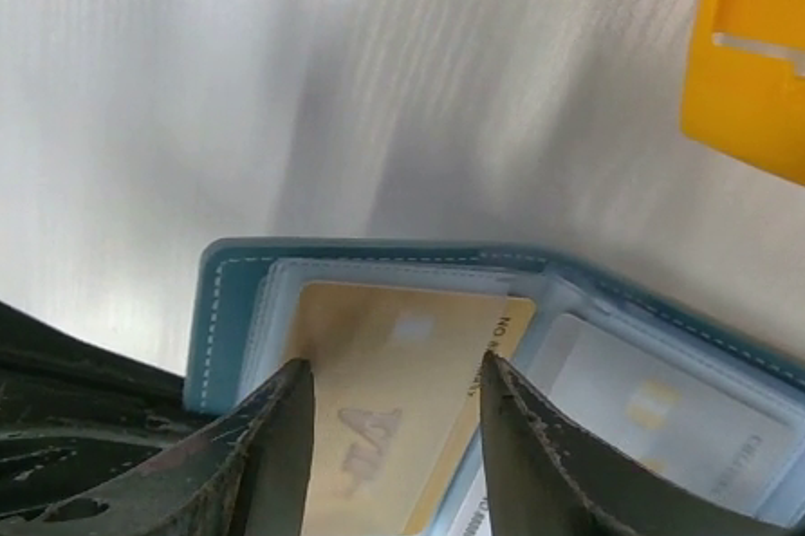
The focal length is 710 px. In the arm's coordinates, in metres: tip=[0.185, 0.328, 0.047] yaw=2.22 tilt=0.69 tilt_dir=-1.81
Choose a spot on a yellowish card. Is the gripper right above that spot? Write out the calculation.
Yellowish card: at (392, 352)
Where the gripper would land: (411, 360)
Offset right in the picture ~ -0.004 m
Offset up in the picture ~ 0.002 m
Picture right, in the arm's axes = (cos(yaw), sin(yaw)) = (cos(2.22), sin(2.22)) = (-0.605, 0.797)
Picture up, in the arm's axes = (-sin(yaw), cos(yaw)) = (-0.797, -0.605)
Move = offset right * picture right + offset up * picture up = -0.004 * (-0.605, 0.797) + 0.002 * (-0.797, -0.605) = (0.001, -0.004) m
New position = tip + move = (0.185, 0.328) + (0.001, -0.004) = (0.186, 0.324) m
Distance to move = sqrt(0.001**2 + (-0.004)**2) = 0.004 m
Lined up (within 0.02 m)? 0.004 < 0.02, so yes
